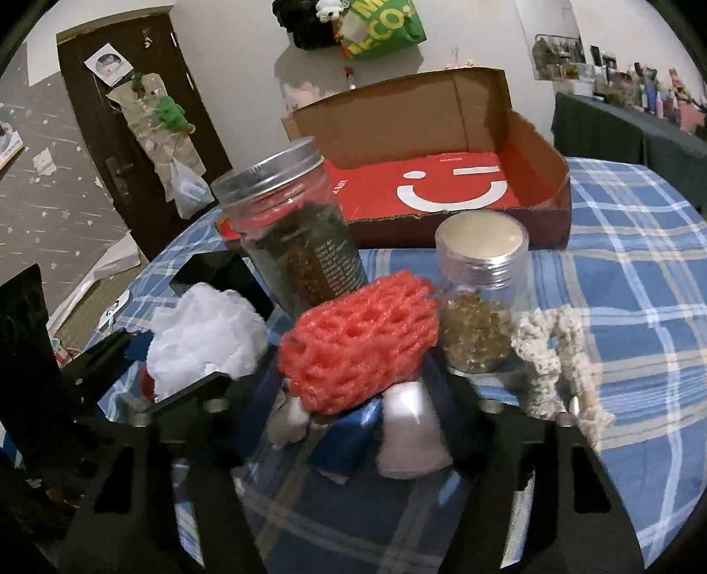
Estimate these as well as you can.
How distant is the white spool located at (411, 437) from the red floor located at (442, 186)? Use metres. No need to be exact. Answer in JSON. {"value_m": 0.29}
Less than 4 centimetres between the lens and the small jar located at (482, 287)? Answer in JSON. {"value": false}
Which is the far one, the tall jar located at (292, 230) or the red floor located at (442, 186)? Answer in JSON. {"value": "red floor"}
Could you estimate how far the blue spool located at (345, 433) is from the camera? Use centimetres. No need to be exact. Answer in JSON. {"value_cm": 12}
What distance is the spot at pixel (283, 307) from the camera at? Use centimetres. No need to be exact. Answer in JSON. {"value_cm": 16}
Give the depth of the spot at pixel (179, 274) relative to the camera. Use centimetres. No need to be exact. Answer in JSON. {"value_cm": 21}
